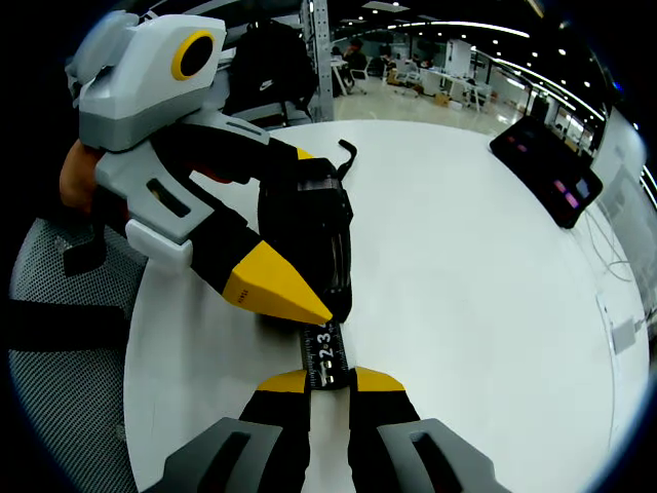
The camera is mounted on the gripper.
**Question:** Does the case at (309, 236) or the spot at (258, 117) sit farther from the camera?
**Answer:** the spot at (258, 117)

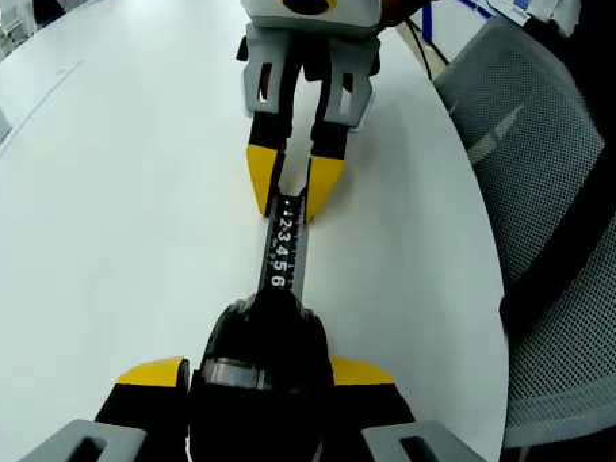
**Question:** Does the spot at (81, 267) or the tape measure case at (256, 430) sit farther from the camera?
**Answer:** the spot at (81, 267)

